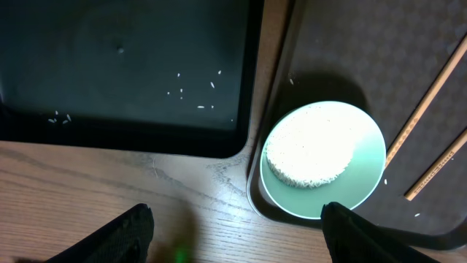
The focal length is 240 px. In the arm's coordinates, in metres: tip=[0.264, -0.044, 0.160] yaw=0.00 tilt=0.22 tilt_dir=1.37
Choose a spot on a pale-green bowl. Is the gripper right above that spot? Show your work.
Pale-green bowl: at (323, 158)
Going straight down, the gripper lands at: (227, 125)
Gap right in the image ≈ 0.105 m
Gap up in the image ≈ -0.034 m
Image right, in the arm's axes = (cos(yaw), sin(yaw)) = (cos(0.00), sin(0.00)) = (1.000, 0.000)
Image up, in the arm's axes = (-sin(yaw), cos(yaw)) = (0.000, 1.000)
Move = gap right × image right + gap up × image up = 0.105 × (1.000, 0.000) + (-0.034) × (0.000, 1.000) = (0.105, -0.034) m
New position = tip + move = (0.264, -0.044) + (0.105, -0.034) = (0.369, -0.078) m
Length of the move = √(0.105² + (-0.034)²) = 0.110 m
Lined up (within 0.02 m)? 0.110 ≥ 0.02, so no
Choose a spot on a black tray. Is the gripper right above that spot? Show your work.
Black tray: at (124, 66)
Going straight down, the gripper lands at: (227, 125)
Gap right in the image ≈ -0.105 m
Gap up in the image ≈ 0.062 m
Image right, in the arm's axes = (cos(yaw), sin(yaw)) = (cos(0.00), sin(0.00)) = (1.000, 0.000)
Image up, in the arm's axes = (-sin(yaw), cos(yaw)) = (0.000, 1.000)
Move = gap right × image right + gap up × image up = -0.105 × (1.000, 0.000) + 0.062 × (0.000, 1.000) = (-0.105, 0.062) m
New position = tip + move = (0.264, -0.044) + (-0.105, 0.062) = (0.159, 0.018) m
Length of the move = √((-0.105)² + 0.062²) = 0.122 m
Lined up (within 0.02 m)? 0.122 ≥ 0.02, so no
